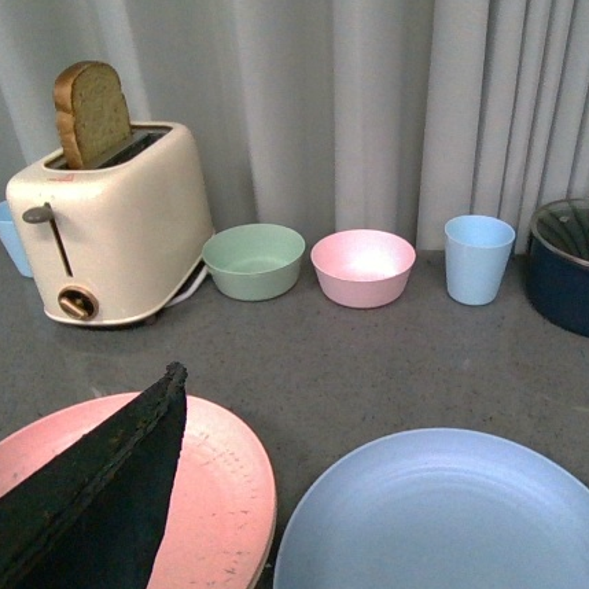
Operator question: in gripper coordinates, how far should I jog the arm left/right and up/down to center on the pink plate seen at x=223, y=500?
Left by 10.8 centimetres; down by 26.8 centimetres
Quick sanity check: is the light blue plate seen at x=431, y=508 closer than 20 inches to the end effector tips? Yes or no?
Yes
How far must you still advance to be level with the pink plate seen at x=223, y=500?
About 17.6 centimetres
